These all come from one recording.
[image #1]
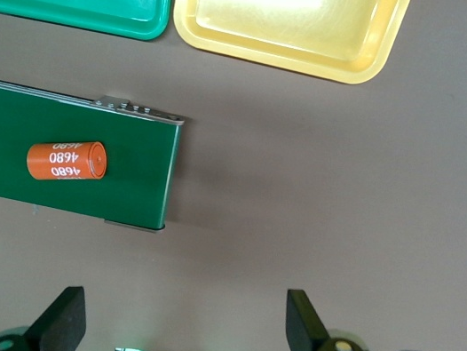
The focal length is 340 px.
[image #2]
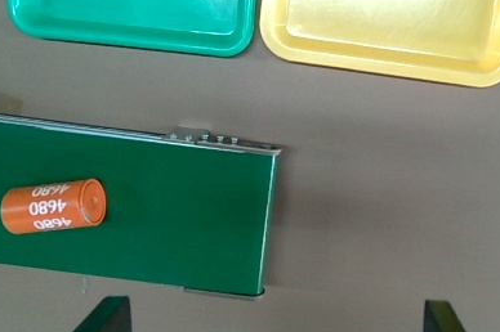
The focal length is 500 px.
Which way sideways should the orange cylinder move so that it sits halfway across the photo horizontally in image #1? Right
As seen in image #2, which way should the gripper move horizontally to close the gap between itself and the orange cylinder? Left
